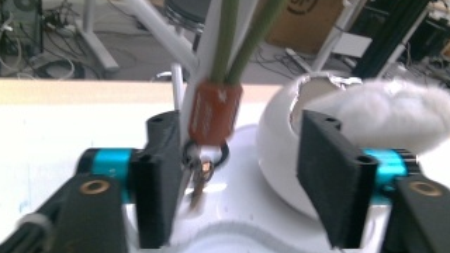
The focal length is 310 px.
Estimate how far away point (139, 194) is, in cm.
8.2
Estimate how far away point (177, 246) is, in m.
0.225
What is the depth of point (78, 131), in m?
0.284
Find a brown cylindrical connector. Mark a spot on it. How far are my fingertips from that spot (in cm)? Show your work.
Where the fingertips would meet: pixel (239, 153), depth ≈ 11.4 cm
Brown cylindrical connector: pixel (214, 114), depth ≈ 14.0 cm
Forward = object depth − fingertip depth = 14.0 − 11.4 = 2.6 cm
Right of the fingertips ≈ -0.9 cm
Down from the fingertips ≈ -1.6 cm
Distance = √(forward² + right² + down²) = √(2.6² + (-0.9)² + (-1.6)²) = 3.2 cm
